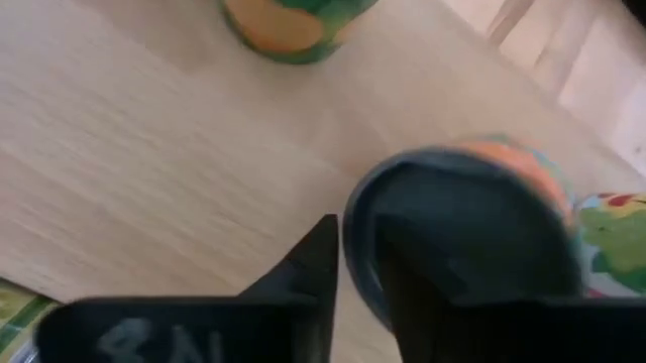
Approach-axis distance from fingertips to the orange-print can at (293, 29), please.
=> around 2.8 cm
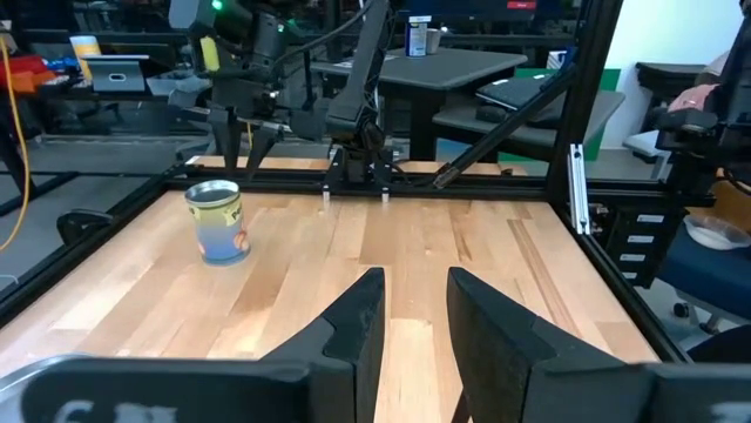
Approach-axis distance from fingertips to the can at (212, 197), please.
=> around 37.4 cm
